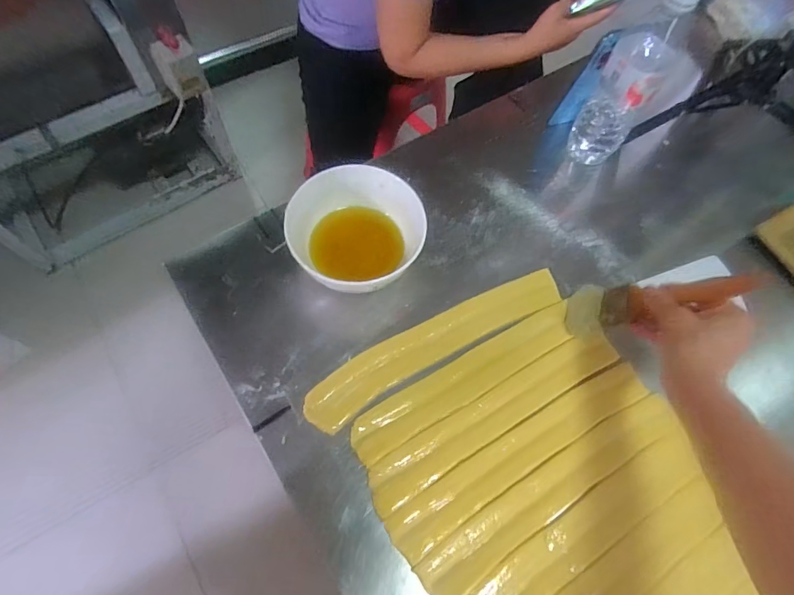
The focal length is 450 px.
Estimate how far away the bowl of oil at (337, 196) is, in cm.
51.2
